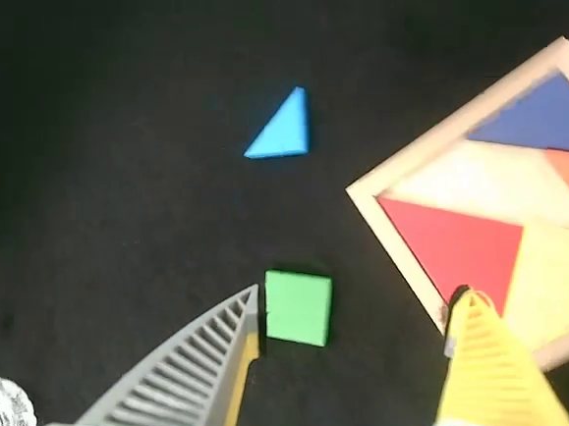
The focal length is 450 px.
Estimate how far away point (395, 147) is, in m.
0.231
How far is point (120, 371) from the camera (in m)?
0.279
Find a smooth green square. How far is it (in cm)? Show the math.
Location: (298, 309)
Edges: (295, 342), (297, 272)
Apparent span = sqrt((297 - 295)**2 + (342 - 272)**2) = 70 px
Physical span ~ 3.7 cm
Depth = focal length * physical span / apparent span = 450 * 3.7 / 70 = 23.8 cm
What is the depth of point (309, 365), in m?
0.244
